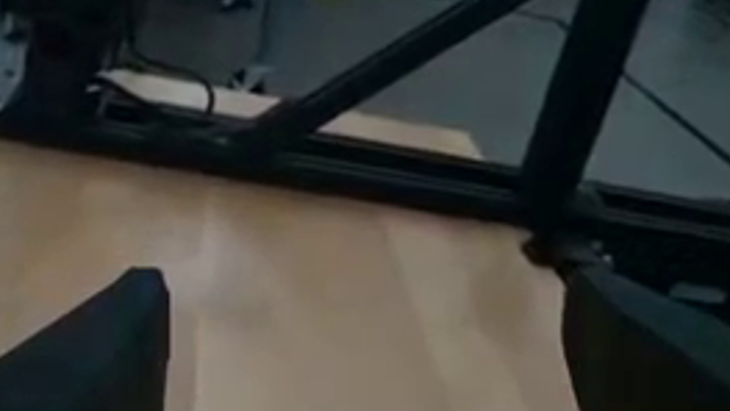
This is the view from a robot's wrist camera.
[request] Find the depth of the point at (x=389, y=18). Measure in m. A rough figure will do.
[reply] about 4.11 m
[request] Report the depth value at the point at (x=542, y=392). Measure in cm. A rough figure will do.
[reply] about 50 cm
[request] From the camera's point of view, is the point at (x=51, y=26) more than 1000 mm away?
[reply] nope
